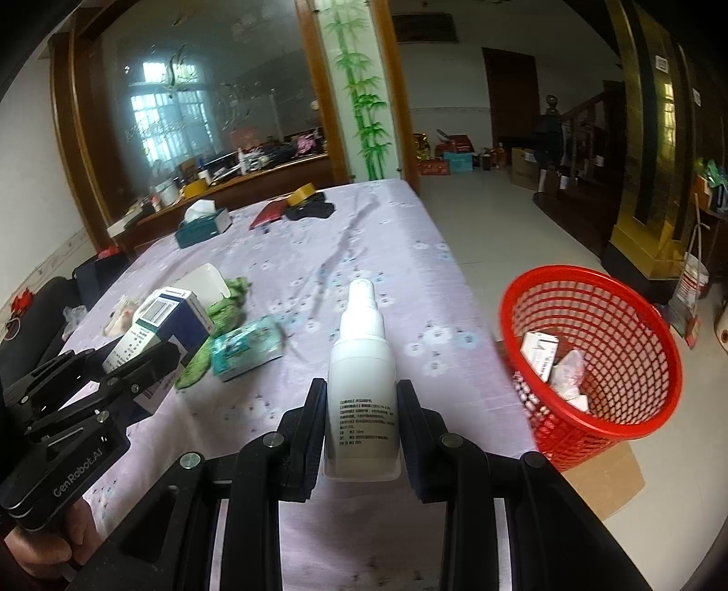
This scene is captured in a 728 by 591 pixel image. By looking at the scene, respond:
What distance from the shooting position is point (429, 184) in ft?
10.210

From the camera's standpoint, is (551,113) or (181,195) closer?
(181,195)

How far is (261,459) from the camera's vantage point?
6.8 cm

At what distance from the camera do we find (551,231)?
6.061ft

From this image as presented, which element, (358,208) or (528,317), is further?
(358,208)

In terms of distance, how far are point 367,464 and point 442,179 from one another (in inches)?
147.52

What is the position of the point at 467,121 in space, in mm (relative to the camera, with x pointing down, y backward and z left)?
(-2945, -3271, -1662)

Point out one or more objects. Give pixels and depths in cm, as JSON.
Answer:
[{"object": "teal packet", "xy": [246, 348], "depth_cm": 25.3}, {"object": "worktop", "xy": [387, 255], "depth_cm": 37.7}, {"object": "white spray bottle", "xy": [362, 364], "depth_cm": 10.9}, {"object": "red basket", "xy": [592, 355], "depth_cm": 25.3}]

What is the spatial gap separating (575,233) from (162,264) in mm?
2615

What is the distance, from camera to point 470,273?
5.247 ft

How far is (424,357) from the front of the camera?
8.91 inches

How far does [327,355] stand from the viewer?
0.257 metres

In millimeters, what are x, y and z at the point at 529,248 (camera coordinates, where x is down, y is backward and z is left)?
(-476, -1705, -1232)

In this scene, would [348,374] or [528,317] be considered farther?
[528,317]

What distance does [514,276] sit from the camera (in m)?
1.501

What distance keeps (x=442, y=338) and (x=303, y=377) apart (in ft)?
0.418

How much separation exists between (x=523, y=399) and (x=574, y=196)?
2828 mm

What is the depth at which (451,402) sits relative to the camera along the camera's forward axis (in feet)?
0.622
